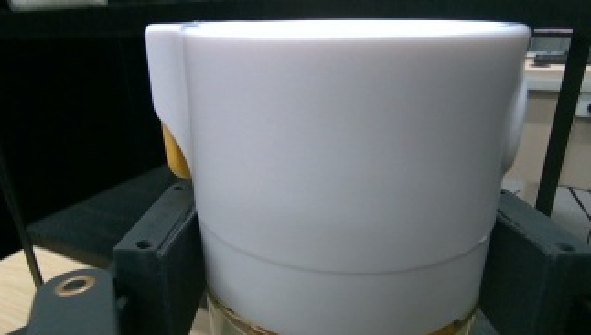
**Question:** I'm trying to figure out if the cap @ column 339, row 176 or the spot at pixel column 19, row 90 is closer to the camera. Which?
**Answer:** The cap @ column 339, row 176

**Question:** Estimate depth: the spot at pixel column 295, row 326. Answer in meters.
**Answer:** About 0.065 meters

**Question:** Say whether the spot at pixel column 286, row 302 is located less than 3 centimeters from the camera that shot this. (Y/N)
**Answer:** N

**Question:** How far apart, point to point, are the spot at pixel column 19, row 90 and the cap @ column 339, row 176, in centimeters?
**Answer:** About 130.8 centimeters

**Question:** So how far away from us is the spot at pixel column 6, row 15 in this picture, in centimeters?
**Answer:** About 23.7 centimeters

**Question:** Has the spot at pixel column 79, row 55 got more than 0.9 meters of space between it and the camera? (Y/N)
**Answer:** Y

